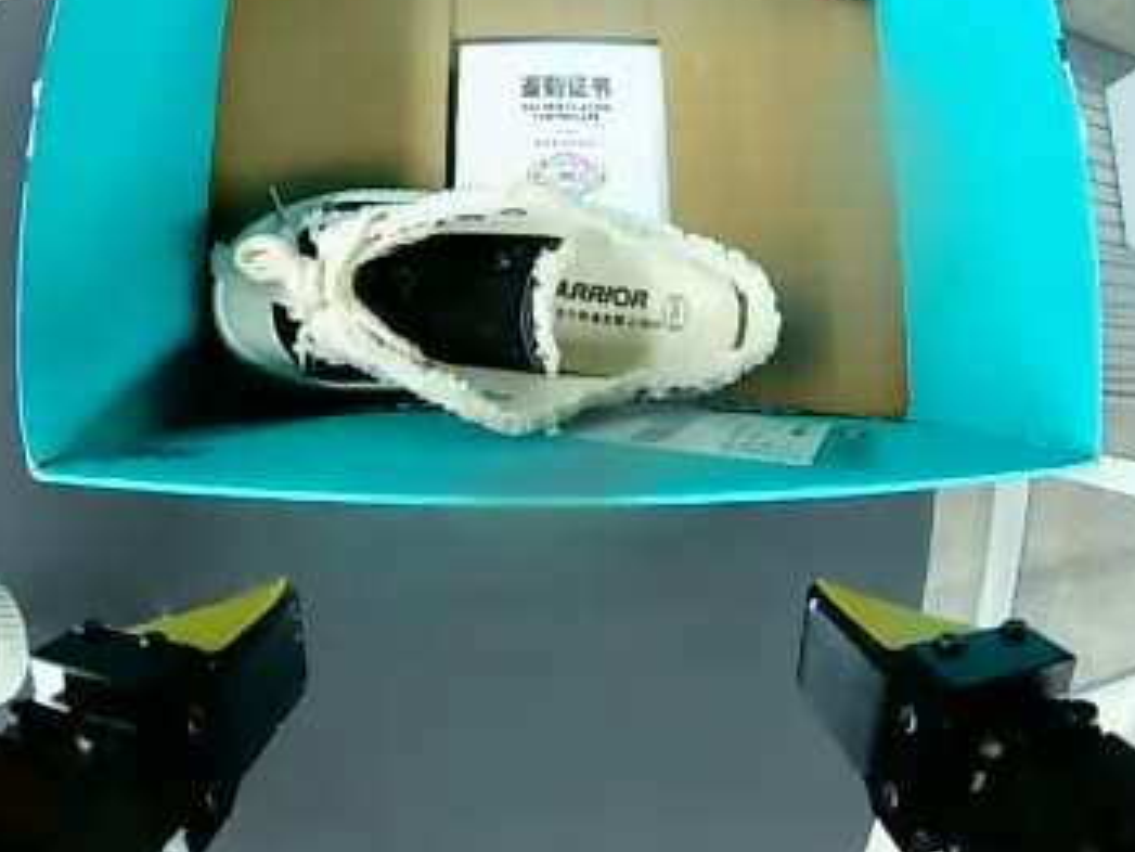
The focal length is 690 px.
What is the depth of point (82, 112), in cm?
21.7
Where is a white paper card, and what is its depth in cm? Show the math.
Position in the image: (560, 115)
Edges: (453, 130), (665, 130)
Span in the image = 665 - 453 = 212 px
Real span ≈ 11.2 cm
Distance from the camera = focal length × real span / span in the image = 690 × 11.2 / 212 = 36.5 cm
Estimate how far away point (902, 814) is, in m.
0.069
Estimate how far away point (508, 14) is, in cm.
34.3
